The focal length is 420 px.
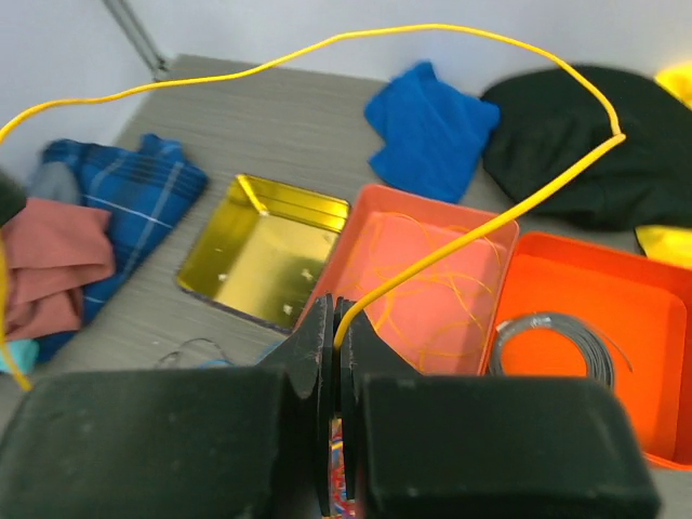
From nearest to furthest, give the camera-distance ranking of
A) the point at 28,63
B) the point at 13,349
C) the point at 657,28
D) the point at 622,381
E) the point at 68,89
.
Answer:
the point at 622,381 → the point at 657,28 → the point at 13,349 → the point at 28,63 → the point at 68,89

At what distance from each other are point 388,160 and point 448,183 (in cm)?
8.3

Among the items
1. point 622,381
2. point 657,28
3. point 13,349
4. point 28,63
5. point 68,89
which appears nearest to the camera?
point 622,381

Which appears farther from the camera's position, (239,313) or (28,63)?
(28,63)

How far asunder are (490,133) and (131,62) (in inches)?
25.44

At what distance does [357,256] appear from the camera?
1.723ft

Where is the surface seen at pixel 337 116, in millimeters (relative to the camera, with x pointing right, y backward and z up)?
(-15, -640, 216)

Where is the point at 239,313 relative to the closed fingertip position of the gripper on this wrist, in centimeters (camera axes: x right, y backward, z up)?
(-11.6, -31.6, -4.1)

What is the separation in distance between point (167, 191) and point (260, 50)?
0.30m

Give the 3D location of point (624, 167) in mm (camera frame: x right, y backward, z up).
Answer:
(305, -462, 101)

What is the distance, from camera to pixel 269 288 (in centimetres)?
52.8

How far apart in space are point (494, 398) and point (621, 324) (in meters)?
0.49

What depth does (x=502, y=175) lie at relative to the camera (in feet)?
1.60

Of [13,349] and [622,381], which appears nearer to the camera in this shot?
[622,381]

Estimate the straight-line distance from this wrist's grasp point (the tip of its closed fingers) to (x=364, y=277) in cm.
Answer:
36.4

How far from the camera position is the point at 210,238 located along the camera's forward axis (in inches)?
21.02

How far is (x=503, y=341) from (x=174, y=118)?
0.61m

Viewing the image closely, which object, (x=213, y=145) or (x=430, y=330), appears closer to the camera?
(x=430, y=330)

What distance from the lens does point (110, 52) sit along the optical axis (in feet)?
2.36

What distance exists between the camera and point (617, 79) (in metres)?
0.49

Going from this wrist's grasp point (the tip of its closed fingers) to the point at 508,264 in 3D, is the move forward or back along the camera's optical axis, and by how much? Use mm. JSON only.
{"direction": "forward", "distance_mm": 281}

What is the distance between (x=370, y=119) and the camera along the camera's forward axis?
613mm

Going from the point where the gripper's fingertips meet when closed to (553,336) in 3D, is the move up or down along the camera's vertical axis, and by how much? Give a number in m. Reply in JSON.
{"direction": "down", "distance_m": 0.065}

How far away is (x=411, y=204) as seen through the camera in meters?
0.50

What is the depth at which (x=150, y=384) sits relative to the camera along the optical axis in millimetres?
34

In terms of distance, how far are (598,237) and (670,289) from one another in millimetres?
88

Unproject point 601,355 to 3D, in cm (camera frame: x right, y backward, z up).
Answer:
(25.6, -42.4, -9.7)
